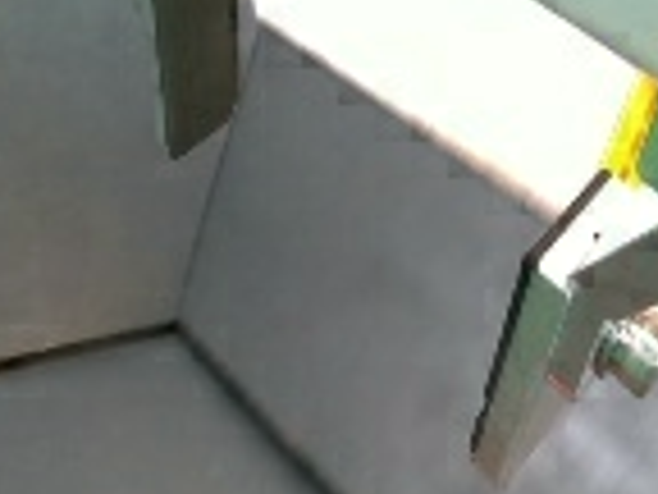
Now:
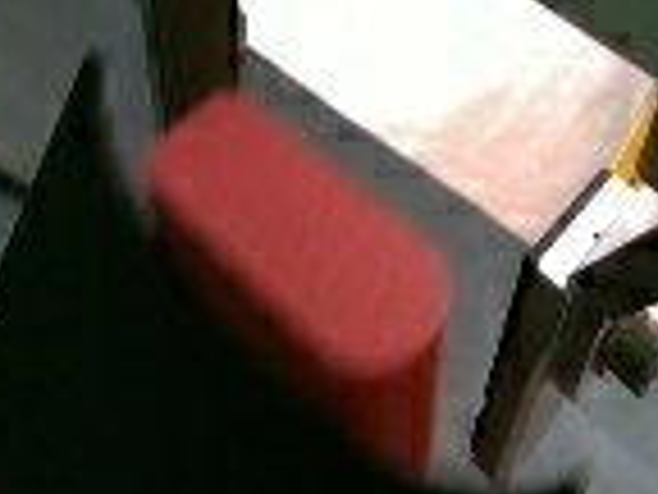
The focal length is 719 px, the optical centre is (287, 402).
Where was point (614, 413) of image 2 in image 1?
[615, 413]
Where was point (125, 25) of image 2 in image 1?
[136, 120]
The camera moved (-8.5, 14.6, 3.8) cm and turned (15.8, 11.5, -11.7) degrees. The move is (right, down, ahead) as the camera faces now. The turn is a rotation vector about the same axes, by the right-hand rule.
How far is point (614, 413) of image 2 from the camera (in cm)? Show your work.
Same point in image 1: (615, 413)
Lens distortion: small
Corrected for the turn = (615, 413) rotated by (-15.8, -11.5, 11.7) degrees = (437, 661)
Parallax in y = 661 − 413 = 248 px
Pixels from centre = 661 − 402 = 259 px
Depth = (focal length × move down − pixels from centre × move ahead) ÷ parallax = (719 × 14.6 − 259 × 3.8) ÷ 248 = (10497.4 − 984.2) ÷ 248 = 9513.2 ÷ 248 = 38.4 cm
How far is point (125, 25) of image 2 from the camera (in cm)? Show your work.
Same point in image 1: (136, 120)
Lens distortion: small, but non-square pixels can throw off triangulation
Depth ≈ 46.8 cm
